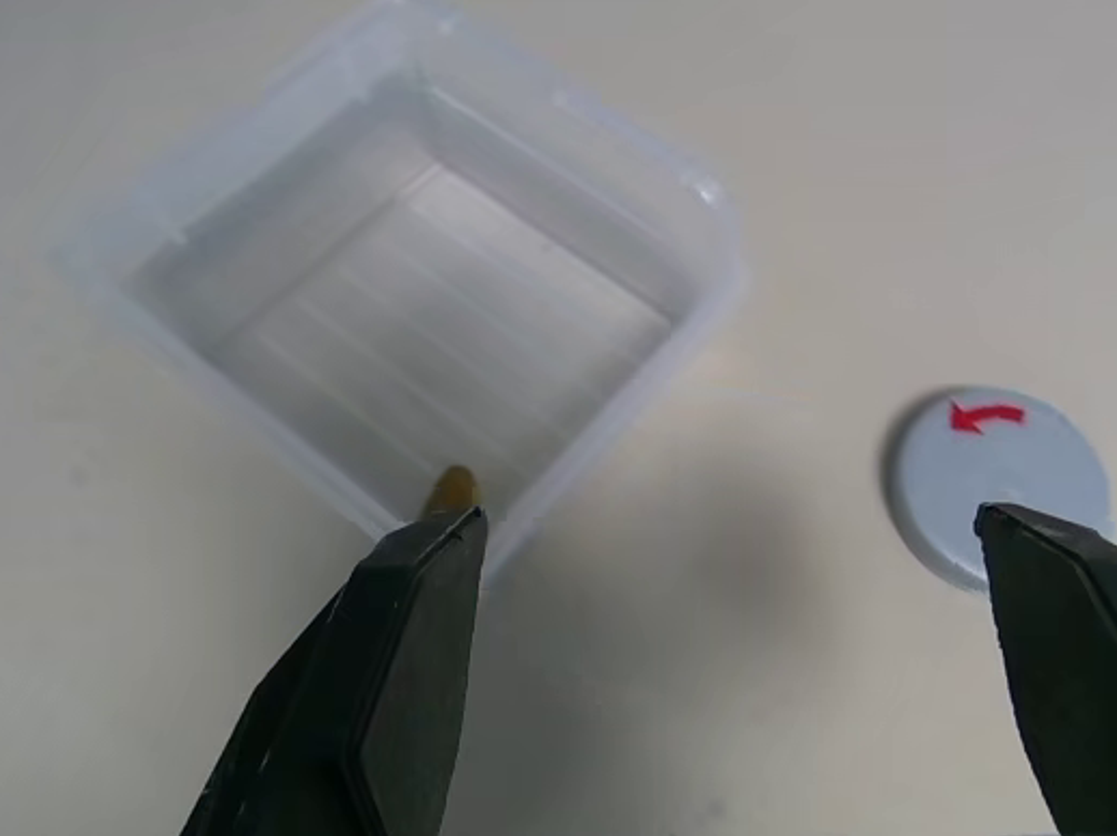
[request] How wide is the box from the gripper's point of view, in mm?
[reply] about 107 millimeters
